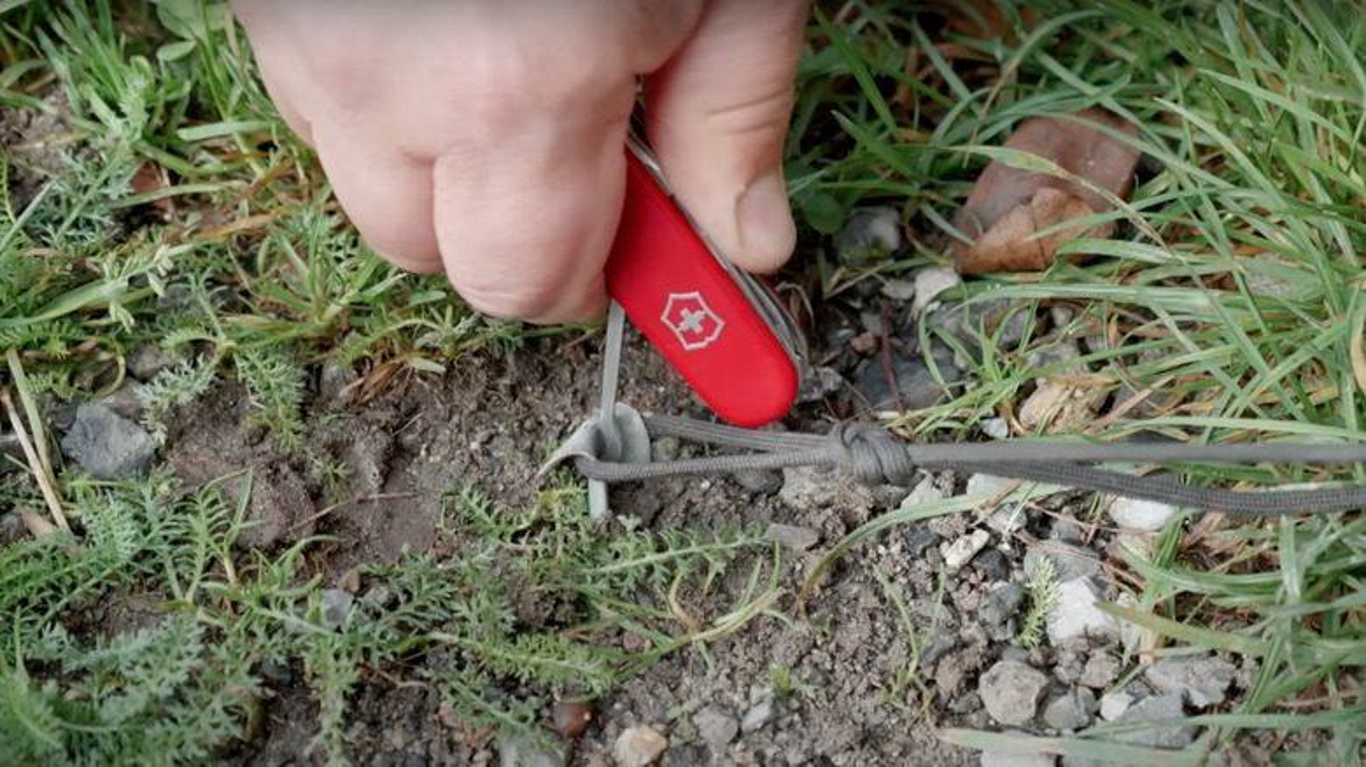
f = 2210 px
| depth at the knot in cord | 52.6 centimetres |
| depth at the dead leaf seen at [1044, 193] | 61.2 centimetres |
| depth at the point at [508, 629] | 54.0 centimetres |
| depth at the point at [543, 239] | 50.0 centimetres |
